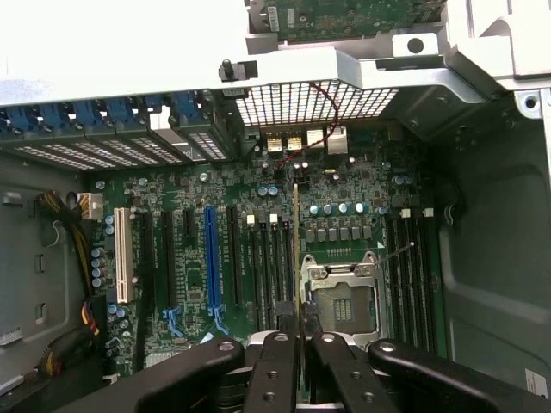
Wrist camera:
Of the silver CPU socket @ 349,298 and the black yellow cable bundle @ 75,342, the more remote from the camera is the silver CPU socket.
